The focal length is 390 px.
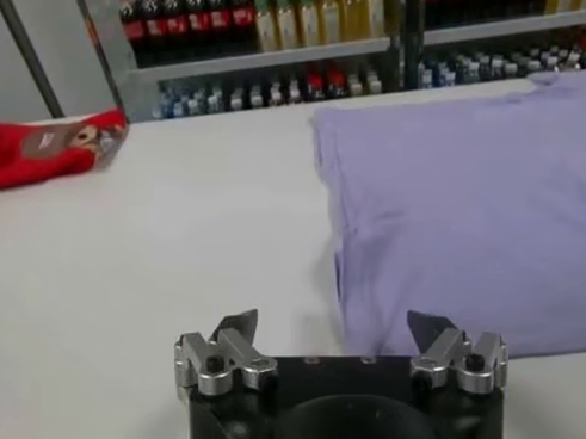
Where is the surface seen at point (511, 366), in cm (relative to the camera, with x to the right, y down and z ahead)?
(13.1, 8.8, 22.7)

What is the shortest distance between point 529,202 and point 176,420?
1.085 ft

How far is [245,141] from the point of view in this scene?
1.752 ft

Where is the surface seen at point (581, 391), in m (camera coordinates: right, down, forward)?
(0.161, 0.096, 0.209)

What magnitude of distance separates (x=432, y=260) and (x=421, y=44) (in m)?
1.130

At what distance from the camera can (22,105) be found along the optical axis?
2.022m

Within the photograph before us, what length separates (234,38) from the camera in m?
1.298

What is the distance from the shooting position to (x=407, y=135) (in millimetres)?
479

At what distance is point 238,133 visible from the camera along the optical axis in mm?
560

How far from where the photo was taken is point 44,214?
446 mm

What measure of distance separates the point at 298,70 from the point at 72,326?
1.394 meters

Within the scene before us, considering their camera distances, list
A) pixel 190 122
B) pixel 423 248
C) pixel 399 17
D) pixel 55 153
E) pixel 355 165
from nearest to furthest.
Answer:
pixel 423 248
pixel 355 165
pixel 55 153
pixel 190 122
pixel 399 17

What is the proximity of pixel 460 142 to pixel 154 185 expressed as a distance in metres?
0.361

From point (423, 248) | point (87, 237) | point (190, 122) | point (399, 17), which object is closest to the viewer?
point (423, 248)

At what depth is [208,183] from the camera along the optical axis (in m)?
0.452

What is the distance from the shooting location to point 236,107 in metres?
1.406

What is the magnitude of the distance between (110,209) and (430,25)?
1227mm

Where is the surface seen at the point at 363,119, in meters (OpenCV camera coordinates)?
(0.095, -0.134, 0.525)

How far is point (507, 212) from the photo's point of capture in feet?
1.094

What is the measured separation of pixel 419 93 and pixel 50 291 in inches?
21.37

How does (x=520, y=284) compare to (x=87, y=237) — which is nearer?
(x=520, y=284)
